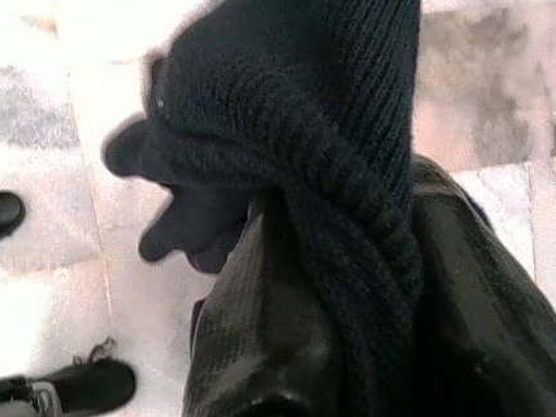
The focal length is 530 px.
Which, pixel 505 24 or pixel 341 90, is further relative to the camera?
pixel 505 24

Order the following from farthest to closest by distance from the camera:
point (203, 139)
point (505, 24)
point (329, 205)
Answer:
point (505, 24), point (203, 139), point (329, 205)

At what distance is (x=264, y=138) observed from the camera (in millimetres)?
64

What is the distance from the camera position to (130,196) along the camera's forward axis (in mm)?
755

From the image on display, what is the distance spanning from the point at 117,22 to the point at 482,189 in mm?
657

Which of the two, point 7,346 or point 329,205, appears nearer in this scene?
point 329,205

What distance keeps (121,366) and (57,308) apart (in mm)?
119

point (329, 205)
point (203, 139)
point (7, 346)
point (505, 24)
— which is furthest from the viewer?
point (505, 24)

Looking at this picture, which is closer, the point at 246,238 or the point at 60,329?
the point at 246,238

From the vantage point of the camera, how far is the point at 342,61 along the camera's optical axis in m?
0.06

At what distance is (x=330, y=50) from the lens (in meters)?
0.07

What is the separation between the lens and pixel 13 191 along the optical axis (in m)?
0.73

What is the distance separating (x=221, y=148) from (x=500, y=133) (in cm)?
92.4

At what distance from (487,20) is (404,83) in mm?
1023

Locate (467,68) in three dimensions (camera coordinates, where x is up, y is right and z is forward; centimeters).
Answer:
(24.9, 33.4, 92.7)

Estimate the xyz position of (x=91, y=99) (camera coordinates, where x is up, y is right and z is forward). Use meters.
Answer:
(0.167, -0.285, 0.783)

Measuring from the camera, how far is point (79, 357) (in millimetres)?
698

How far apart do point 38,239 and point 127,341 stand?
7.48 inches

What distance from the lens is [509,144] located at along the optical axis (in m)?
0.90

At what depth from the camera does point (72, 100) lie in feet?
2.55

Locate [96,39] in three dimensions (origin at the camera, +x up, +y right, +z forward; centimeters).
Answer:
(26.9, -28.9, 81.0)

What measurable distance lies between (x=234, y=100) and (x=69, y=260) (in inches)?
28.43

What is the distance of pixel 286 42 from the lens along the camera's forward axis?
0.07m
